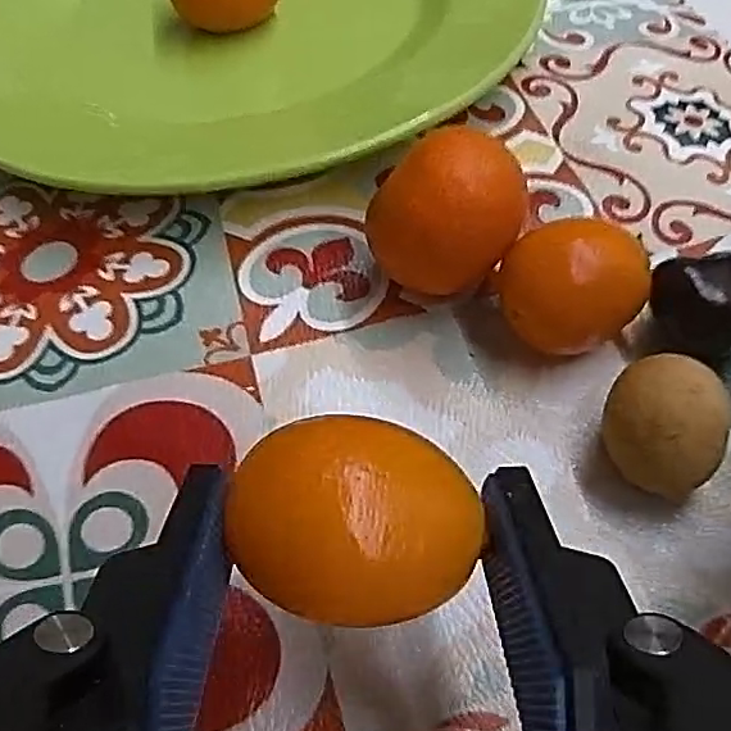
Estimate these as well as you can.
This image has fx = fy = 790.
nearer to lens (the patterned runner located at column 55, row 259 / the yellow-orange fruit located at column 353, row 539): The yellow-orange fruit.
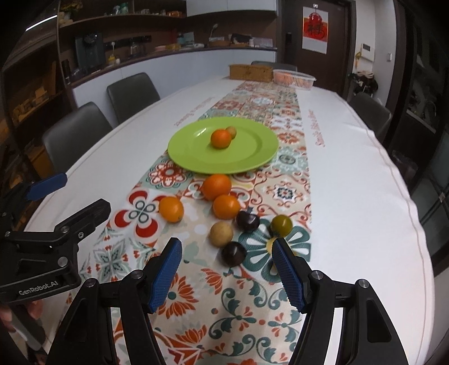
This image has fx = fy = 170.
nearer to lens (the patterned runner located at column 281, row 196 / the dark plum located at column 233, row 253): The dark plum.
